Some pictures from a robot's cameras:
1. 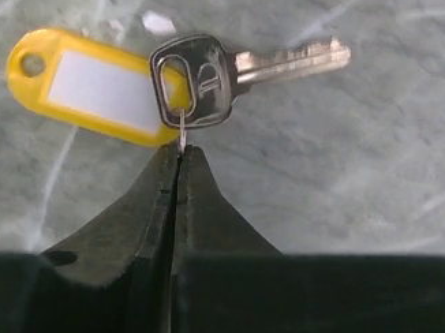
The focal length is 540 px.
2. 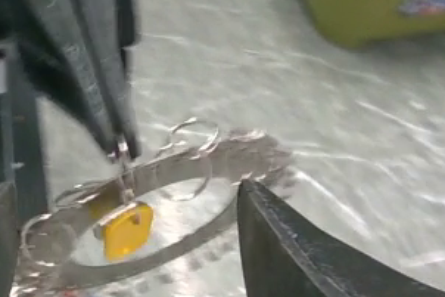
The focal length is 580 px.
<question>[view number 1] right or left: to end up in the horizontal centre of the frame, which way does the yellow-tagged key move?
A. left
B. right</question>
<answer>B</answer>
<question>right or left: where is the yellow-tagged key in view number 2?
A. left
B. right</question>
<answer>A</answer>
